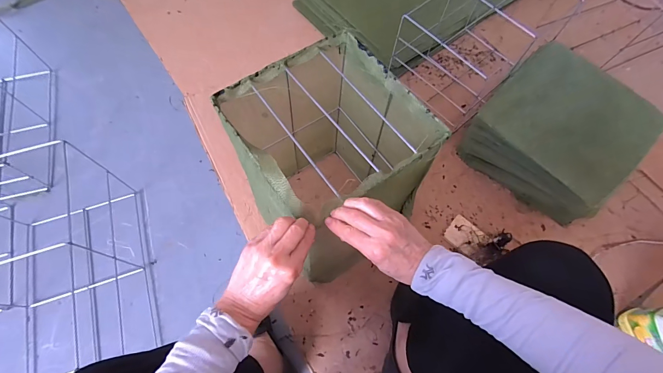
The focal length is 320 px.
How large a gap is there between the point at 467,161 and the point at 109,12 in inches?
50.98

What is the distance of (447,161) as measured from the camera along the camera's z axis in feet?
3.059

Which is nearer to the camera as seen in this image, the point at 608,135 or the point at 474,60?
the point at 608,135

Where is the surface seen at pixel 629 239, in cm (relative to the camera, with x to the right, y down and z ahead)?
(79.8, 14.3, 86.5)

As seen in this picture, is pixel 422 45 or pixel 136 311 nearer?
pixel 136 311

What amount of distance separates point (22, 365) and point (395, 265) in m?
0.878

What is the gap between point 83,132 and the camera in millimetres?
932

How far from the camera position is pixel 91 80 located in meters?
1.014

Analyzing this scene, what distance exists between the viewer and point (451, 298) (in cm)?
36.5

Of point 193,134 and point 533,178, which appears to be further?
point 193,134

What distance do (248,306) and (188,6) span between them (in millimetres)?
1182

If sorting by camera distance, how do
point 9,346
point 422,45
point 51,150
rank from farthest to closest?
point 422,45 → point 51,150 → point 9,346

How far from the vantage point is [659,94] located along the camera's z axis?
1052 mm

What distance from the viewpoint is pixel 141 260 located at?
31.36 inches

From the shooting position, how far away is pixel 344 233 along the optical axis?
39.6 centimetres

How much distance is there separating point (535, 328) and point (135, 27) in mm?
1349

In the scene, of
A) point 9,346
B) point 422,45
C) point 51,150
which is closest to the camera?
point 9,346

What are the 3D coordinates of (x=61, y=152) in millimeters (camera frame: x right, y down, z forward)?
(-735, -93, 881)

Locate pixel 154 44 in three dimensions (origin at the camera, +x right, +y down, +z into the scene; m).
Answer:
(-0.587, -0.473, 1.073)

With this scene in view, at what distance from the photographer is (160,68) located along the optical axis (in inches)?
41.04

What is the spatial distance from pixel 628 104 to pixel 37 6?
1810mm

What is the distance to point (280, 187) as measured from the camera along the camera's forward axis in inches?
17.16

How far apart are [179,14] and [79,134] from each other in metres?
0.533
